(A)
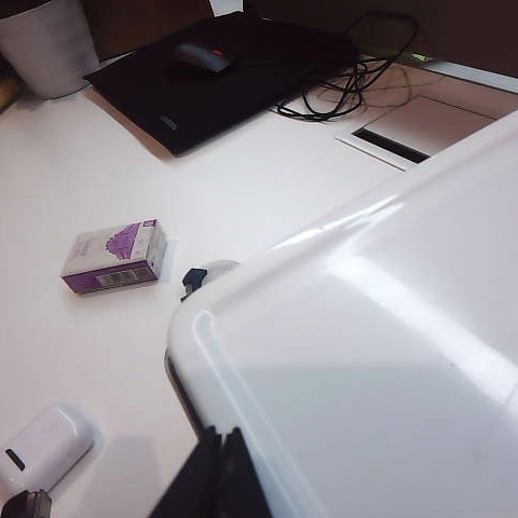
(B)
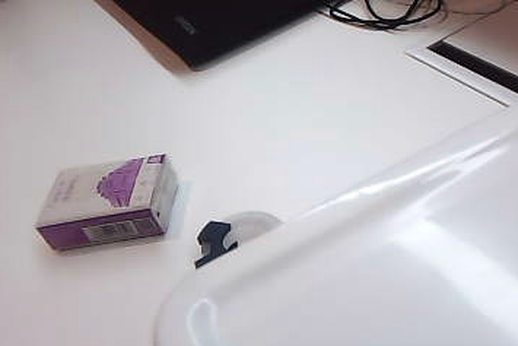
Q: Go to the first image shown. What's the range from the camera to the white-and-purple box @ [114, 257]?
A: Around 40.2 centimeters
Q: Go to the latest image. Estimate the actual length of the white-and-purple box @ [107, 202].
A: Around 8.4 centimeters
